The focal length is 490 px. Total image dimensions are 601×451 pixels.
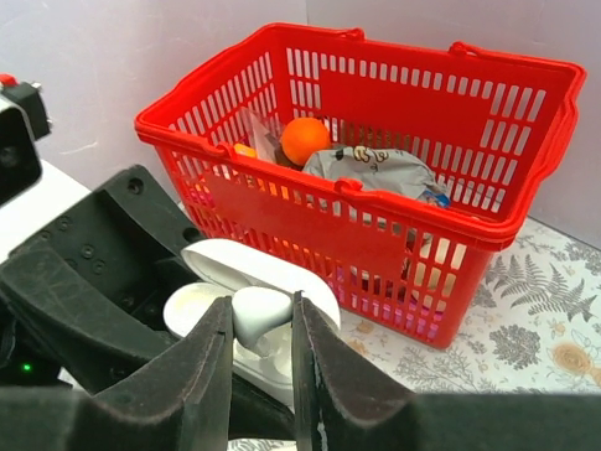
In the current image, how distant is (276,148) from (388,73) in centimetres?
20.3

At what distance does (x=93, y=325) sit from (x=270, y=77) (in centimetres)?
67.2

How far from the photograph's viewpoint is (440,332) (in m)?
0.562

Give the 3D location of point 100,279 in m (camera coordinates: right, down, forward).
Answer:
(-0.084, 0.023, 0.198)

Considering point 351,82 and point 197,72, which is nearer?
point 197,72

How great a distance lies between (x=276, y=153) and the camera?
78.1cm

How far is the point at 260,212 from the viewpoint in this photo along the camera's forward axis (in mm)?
577

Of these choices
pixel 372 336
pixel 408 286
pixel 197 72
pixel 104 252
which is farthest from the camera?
pixel 197 72

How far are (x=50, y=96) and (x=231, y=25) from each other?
12.49 inches

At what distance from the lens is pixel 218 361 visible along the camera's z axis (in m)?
0.106

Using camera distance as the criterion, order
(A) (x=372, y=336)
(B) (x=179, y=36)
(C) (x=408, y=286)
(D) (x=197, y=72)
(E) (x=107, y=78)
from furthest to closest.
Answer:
1. (B) (x=179, y=36)
2. (E) (x=107, y=78)
3. (D) (x=197, y=72)
4. (A) (x=372, y=336)
5. (C) (x=408, y=286)

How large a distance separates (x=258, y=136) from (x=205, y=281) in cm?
58.8

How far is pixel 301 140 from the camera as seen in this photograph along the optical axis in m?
0.750

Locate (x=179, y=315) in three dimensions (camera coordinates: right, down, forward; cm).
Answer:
(-4.5, 3.3, 17.6)

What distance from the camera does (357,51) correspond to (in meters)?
0.707

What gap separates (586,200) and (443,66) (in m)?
0.275

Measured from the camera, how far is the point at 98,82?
0.700 meters

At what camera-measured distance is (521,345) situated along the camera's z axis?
59.6cm

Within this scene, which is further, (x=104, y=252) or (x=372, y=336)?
(x=372, y=336)

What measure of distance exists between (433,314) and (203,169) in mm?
309

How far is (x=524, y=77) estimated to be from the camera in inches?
24.18

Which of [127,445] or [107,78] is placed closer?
[127,445]

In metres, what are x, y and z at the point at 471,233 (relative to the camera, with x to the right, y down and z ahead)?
(0.140, 0.007, 0.410)
